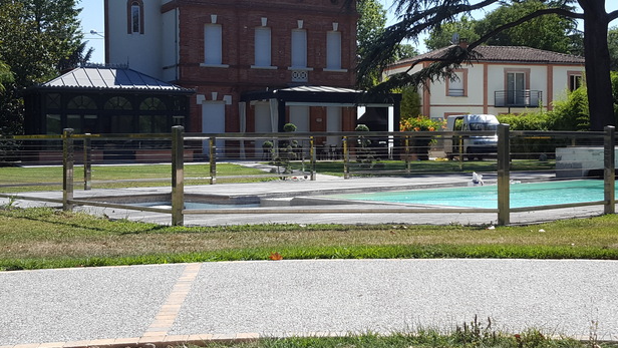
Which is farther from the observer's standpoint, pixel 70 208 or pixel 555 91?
pixel 555 91

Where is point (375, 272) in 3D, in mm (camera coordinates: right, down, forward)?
(620, 905, 8331)

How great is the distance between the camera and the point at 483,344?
5.57 m

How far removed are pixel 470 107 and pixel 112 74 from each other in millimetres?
26941

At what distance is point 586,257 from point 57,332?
5365mm

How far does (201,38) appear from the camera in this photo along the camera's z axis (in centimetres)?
4615

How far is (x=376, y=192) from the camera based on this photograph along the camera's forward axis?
17.6m

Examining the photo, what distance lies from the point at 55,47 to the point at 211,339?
48.6 meters

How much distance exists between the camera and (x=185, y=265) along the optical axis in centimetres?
891

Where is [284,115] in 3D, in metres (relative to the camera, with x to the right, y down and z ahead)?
(-1.23, -2.96, 45.63)

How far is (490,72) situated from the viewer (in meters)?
61.1

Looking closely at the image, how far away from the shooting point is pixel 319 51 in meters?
49.0

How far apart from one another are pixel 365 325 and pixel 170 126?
1537 inches

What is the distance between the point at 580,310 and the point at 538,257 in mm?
2603

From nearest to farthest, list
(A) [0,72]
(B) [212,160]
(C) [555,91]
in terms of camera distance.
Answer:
(B) [212,160], (A) [0,72], (C) [555,91]

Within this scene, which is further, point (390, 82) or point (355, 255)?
point (390, 82)

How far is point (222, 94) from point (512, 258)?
3883 cm

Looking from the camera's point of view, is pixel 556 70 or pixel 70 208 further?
pixel 556 70

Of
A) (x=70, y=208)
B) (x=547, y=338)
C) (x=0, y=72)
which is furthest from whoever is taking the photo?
(x=0, y=72)

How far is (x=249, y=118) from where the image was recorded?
157 ft

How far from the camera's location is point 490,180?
17.4m

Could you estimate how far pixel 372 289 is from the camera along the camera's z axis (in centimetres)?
753

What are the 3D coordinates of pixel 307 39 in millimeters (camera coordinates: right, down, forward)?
(-71, -7346, 48860)
